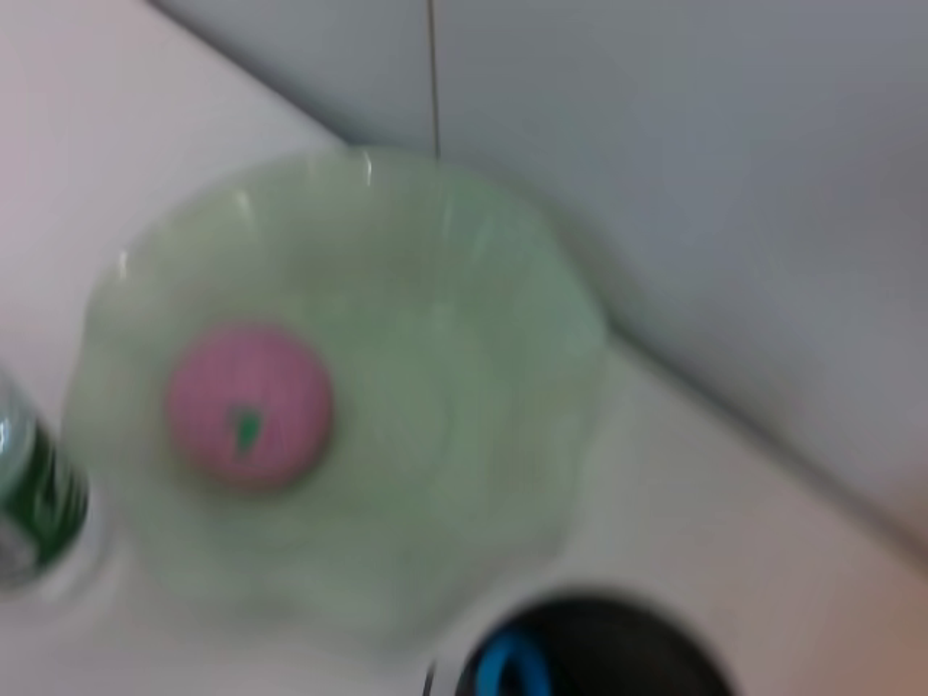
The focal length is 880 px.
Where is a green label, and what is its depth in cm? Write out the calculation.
Position in the image: (44, 511)
Endpoints: (10, 584), (65, 463)
Size in pixels = √((65 - 10)² + (584 - 463)²) = 133 px
True size ≈ 4.8 cm
Distance = focal length · true size / size in pixels = 880 · 4.8 / 133 = 31.8 cm
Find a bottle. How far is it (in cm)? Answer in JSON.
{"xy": [50, 550], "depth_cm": 32.6}
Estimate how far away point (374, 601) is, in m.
0.36
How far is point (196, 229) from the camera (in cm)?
39.7
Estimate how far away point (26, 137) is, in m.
0.50
